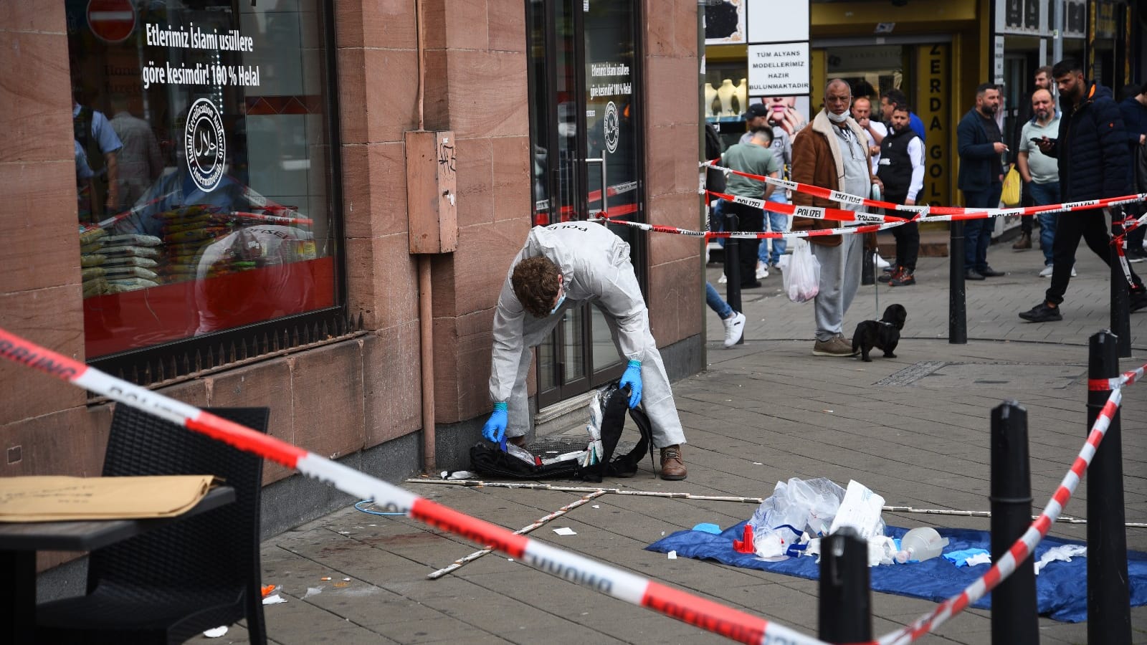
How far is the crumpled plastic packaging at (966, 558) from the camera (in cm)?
521.1
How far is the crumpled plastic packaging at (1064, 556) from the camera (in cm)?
520.3
